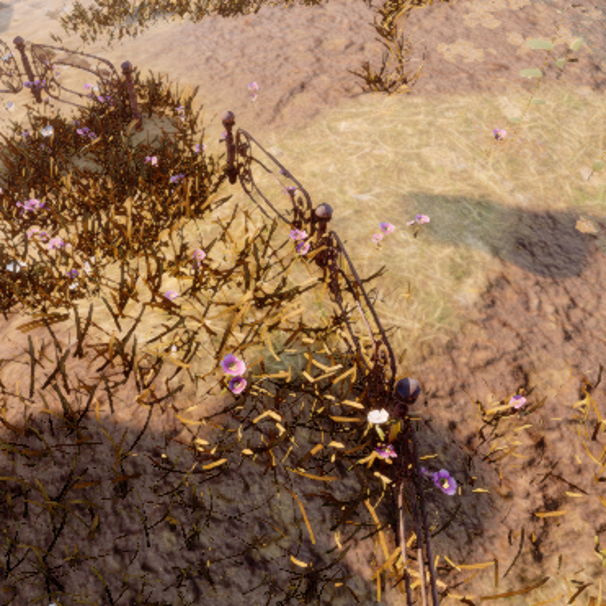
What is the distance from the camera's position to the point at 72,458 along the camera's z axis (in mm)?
3574

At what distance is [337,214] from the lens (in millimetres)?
6113

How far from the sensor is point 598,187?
289 inches

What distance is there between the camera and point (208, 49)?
375 inches

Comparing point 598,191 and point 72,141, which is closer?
point 72,141

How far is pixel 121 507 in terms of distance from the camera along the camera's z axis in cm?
335

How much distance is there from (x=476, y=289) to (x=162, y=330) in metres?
3.33

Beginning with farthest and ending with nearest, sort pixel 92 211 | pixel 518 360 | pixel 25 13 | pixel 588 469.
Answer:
pixel 25 13 > pixel 92 211 > pixel 518 360 > pixel 588 469

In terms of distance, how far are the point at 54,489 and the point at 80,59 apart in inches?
329

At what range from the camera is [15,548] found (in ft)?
10.6

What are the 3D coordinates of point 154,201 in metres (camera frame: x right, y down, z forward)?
(-1.71, -1.14, 5.85)

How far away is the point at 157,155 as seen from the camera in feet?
22.3

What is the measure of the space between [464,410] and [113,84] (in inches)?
265

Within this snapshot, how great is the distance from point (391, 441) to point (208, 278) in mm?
2171

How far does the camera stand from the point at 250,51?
371 inches

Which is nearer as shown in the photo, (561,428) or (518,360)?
(561,428)

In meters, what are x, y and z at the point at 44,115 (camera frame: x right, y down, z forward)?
(-3.98, -2.86, 7.79)

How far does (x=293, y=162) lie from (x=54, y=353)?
407 centimetres

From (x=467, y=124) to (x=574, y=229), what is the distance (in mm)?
2107

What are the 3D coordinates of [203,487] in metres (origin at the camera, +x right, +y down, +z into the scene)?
(-0.70, 1.29, 3.51)

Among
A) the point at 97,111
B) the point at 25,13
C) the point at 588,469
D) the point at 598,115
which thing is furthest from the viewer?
the point at 25,13

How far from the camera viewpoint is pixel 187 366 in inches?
151

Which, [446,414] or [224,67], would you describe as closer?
[446,414]
